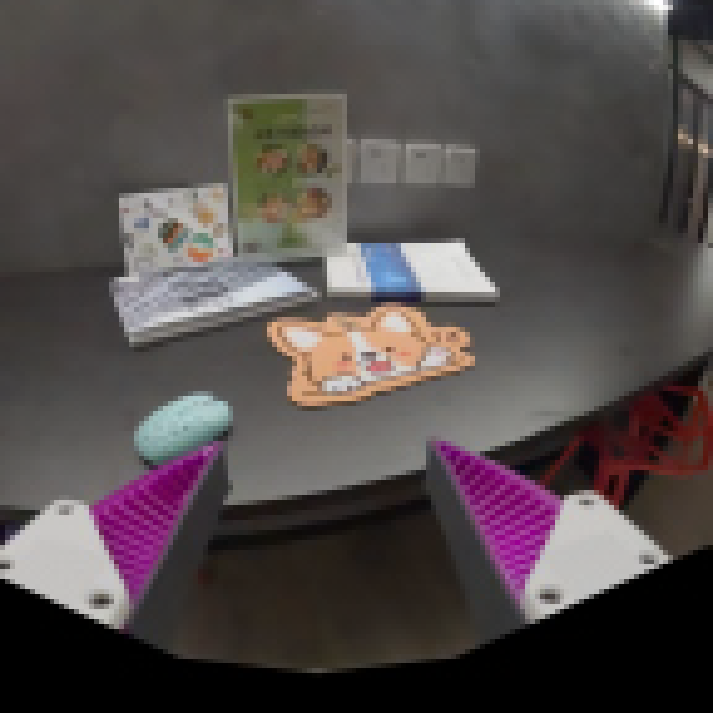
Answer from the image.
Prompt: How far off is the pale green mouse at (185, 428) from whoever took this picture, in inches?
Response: 14.6 in

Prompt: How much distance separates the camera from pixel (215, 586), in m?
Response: 1.103 m

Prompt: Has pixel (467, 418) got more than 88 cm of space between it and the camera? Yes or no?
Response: No

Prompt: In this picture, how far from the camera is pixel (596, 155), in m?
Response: 1.043 m

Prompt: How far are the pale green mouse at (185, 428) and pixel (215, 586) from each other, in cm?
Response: 99.8 cm

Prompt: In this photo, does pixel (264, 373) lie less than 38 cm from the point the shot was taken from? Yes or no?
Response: No

